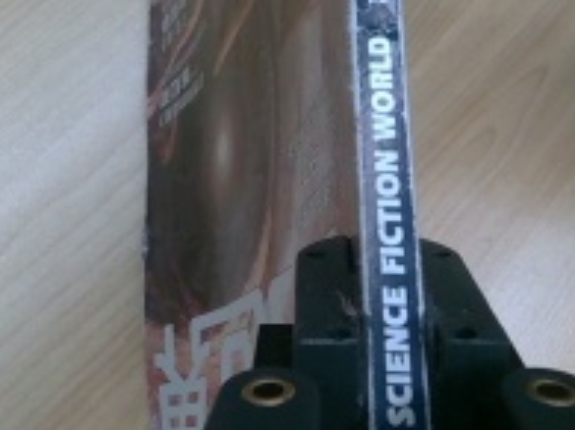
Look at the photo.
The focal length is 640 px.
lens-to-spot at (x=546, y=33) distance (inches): 13
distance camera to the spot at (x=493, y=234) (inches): 11
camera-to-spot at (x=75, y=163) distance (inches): 10
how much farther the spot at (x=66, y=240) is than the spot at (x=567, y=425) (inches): 7
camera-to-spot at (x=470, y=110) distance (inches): 12
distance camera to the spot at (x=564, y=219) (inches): 12
